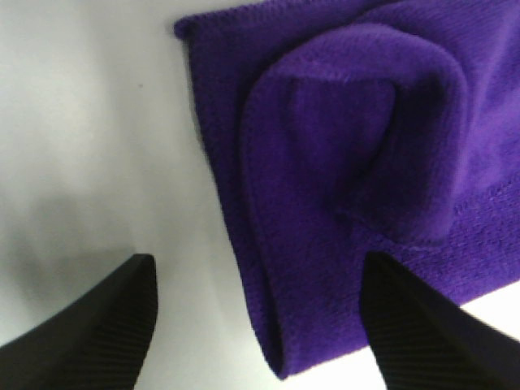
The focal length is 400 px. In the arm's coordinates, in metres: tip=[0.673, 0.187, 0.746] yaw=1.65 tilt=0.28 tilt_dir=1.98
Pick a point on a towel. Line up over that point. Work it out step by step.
Towel: pixel (349, 179)
Going straight down, the gripper lands at: (246, 261)
Offset right in the image ≈ 0.036 m
Offset up in the image ≈ 0.025 m
Image right, in the arm's axes = (cos(yaw), sin(yaw)) = (cos(1.65), sin(1.65)) = (-0.079, 0.997)
Image up, in the arm's axes = (-sin(yaw), cos(yaw)) = (-0.997, -0.079)
Move = offset right * image right + offset up * image up = 0.036 * (-0.079, 0.997) + 0.025 * (-0.997, -0.079) = (-0.028, 0.034) m
New position = tip + move = (0.673, 0.187) + (-0.028, 0.034) = (0.645, 0.221) m
Length of the move = sqrt((-0.028)^2 + 0.034^2) = 0.044 m
Lined up before the move (within 0.02 m)? 0.044 >= 0.02, so no
